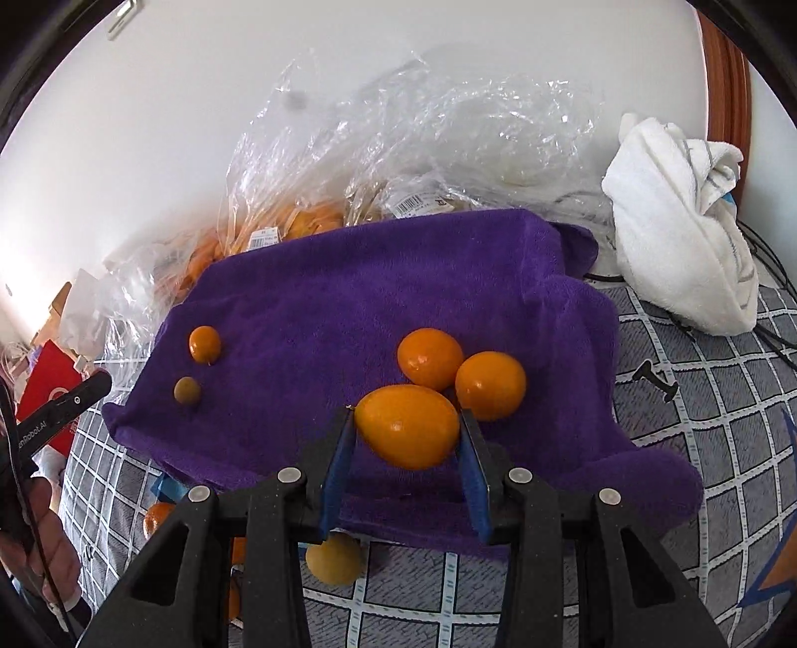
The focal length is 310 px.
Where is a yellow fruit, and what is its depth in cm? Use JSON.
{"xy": [408, 423], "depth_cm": 10.1}
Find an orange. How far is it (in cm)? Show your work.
Pixel: (491, 381)
Edge pixels: (455, 386), (526, 386)
Apparent size = 526 - 455 = 71 px
Real size ≈ 3.3 cm
Depth = focal length * real size / apparent size = 310 * 3.3 / 71 = 14.4 cm
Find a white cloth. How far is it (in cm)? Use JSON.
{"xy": [657, 237], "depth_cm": 14.0}
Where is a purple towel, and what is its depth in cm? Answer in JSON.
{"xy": [311, 318], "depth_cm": 23.2}
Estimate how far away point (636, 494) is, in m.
0.074
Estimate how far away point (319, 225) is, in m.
0.291
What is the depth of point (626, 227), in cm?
17.0
